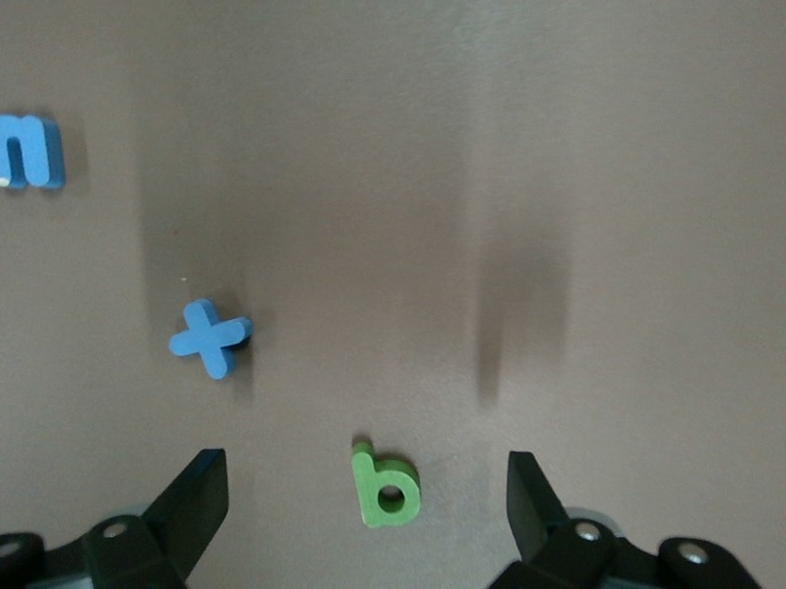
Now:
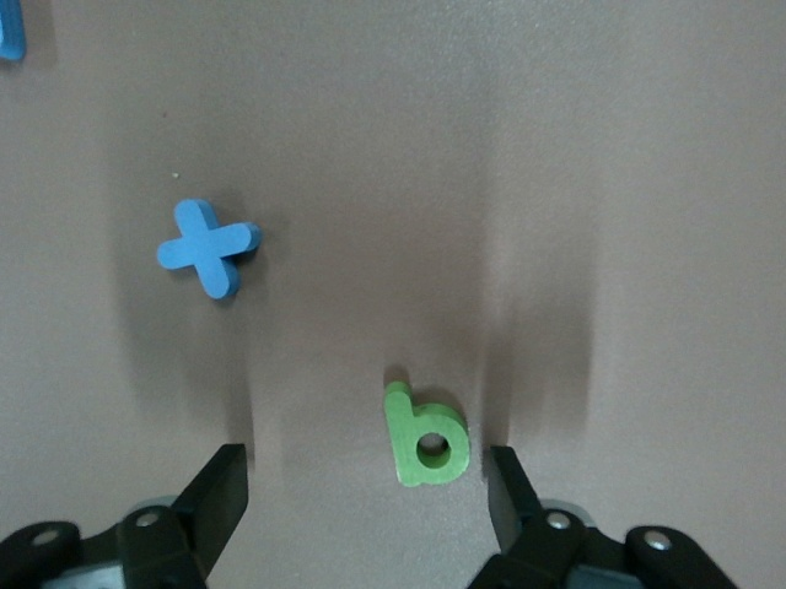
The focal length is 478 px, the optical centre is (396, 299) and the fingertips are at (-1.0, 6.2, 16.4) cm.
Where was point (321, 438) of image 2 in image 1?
[301, 487]
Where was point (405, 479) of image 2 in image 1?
[369, 521]
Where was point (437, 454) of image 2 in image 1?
[395, 502]
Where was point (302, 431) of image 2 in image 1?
[285, 481]
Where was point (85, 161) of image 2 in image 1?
[110, 268]
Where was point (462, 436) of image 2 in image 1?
[414, 487]
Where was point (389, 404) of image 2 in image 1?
[355, 462]
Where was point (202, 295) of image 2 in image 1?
[205, 376]
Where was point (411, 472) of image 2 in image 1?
[373, 516]
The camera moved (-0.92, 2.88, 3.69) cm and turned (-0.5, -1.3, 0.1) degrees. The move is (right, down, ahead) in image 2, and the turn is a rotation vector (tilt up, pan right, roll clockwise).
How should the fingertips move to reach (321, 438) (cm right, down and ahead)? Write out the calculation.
Same point in image 1: (301, 487)
Lens distortion: small
Corrected for the turn = (301, 487) rotated by (0.5, 1.3, -0.1) degrees = (313, 482)
Parallax in y = 482 - 438 = 44 px
Pixels from centre = 482 - 299 = 183 px
Depth = (focal length × move down - pixels from centre × move ahead) / parallax = (478 × 2.88 - 183 × 3.69) / 44 = (1376.64 - 675.27) / 44 = 701.37 / 44 = 15.9 cm
Right of the camera = (x - centre x) × depth / focal length = (321 - 396) × 15.9 / 478 = -2.5 cm
Down from the camera = (y - centre y) × depth / focal length = (438 - 299) × 15.9 / 478 = 4.6 cm
Offset = (right, down, depth) - fingertips = (-2.5, 4.6, 15.9) - (-1.0, 6.2, 16.4) = (-1.5, -1.6, -0.5) cm
Is that point where the fingertips would close? maybe
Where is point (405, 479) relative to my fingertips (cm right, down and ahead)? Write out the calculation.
Same point in image 1: (369, 521)
Lens distortion: small
Corrected for the turn = (369, 521) rotated by (0.5, 1.3, -0.1) degrees = (380, 516)
Parallax in y = 516 - 479 = 37 px
Pixels from centre = 516 - 299 = 217 px
Depth = (focal length × move down - pixels from centre × move ahead) / parallax = (478 × 2.88 - 217 × 3.69) / 37 = (1376.64 - 800.73) / 37 = 575.91 / 37 = 15.6 cm
Right of the camera = (x - centre x) × depth / focal length = (405 - 396) × 15.6 / 478 = 0.3 cm
Down from the camera = (y - centre y) × depth / focal length = (479 - 299) × 15.6 / 478 = 5.9 cm
Offset = (right, down, depth) - fingertips = (0.3, 5.9, 15.6) - (-1.0, 6.2, 16.4) = (1.3, -0.3, -0.8) cm
Is that point where the fingertips would close? yes
